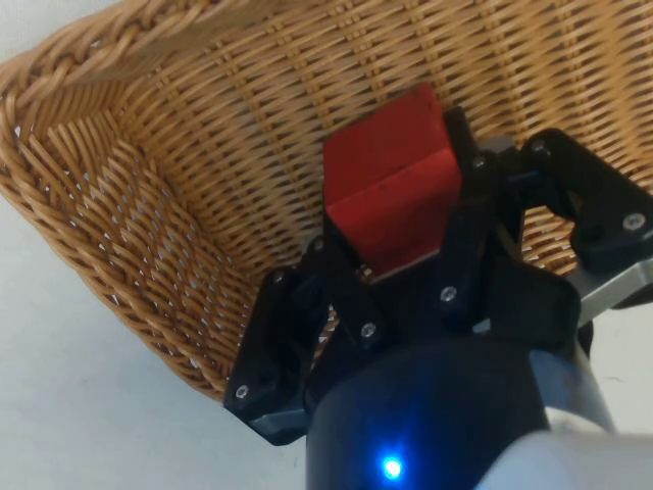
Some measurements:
* **range to the spot at (99, 44) (inches):** 7.9
* **the spot at (227, 65) depth (inches):** 9.8
* **the spot at (157, 317) depth from viewpoint (inches):** 10.6
* **the spot at (300, 86) distance from the spot at (194, 401) (inches):** 9.4
* **camera-to-spot at (300, 86) distance (inches):** 10.1
